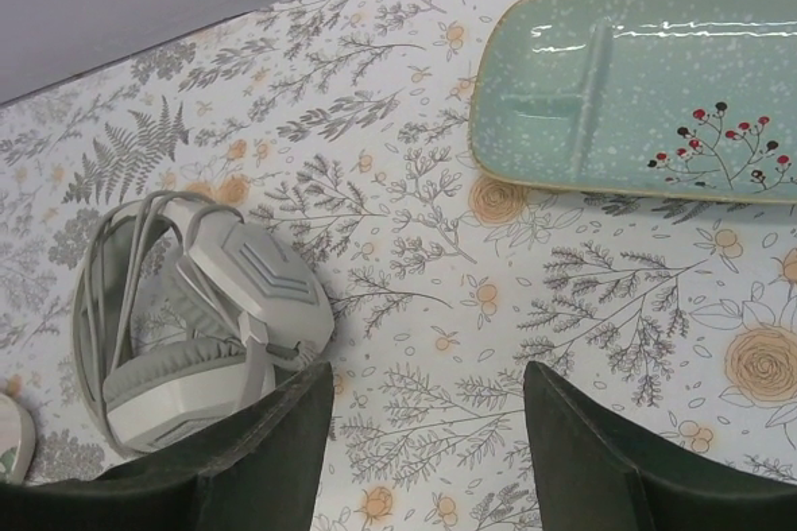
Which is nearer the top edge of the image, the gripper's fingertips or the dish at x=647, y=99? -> the dish at x=647, y=99
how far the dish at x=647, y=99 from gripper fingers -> 25.7cm
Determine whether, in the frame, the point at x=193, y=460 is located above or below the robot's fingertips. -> below
